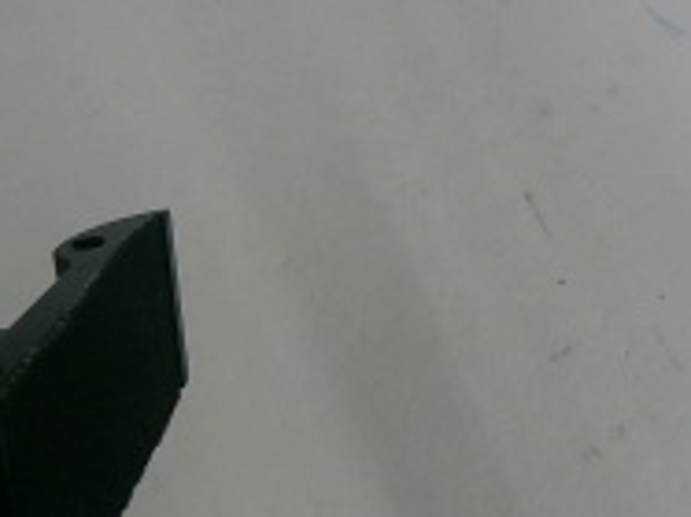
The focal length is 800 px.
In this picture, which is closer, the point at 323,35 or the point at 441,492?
the point at 441,492

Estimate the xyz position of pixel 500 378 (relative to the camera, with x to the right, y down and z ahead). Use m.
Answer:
(0.043, 0.033, 0.219)

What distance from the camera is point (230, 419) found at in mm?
217

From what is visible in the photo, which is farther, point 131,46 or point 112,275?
point 131,46

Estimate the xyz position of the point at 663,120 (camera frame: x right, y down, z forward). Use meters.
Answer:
(0.095, -0.041, 0.230)

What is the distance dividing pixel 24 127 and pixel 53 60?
0.021 m

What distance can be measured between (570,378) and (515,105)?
0.262 ft

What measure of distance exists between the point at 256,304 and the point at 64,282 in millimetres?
139

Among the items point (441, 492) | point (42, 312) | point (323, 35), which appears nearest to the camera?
point (42, 312)

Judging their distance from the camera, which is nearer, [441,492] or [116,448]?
[116,448]

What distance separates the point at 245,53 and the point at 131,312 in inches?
6.16

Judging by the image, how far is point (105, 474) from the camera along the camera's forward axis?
0.275 feet

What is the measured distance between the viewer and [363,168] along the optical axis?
0.749ft

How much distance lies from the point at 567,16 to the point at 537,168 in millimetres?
49

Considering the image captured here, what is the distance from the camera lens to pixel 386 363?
219mm

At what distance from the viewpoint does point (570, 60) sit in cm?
23.3

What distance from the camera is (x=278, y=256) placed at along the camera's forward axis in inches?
8.83

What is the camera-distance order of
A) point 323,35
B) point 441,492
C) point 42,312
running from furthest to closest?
point 323,35 → point 441,492 → point 42,312

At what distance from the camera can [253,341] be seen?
22.1 centimetres

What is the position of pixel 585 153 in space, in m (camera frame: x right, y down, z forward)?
(0.071, -0.031, 0.229)

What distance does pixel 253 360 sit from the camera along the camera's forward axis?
0.220 m

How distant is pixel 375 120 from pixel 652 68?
0.281ft

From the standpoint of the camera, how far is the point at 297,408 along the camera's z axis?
21.8cm
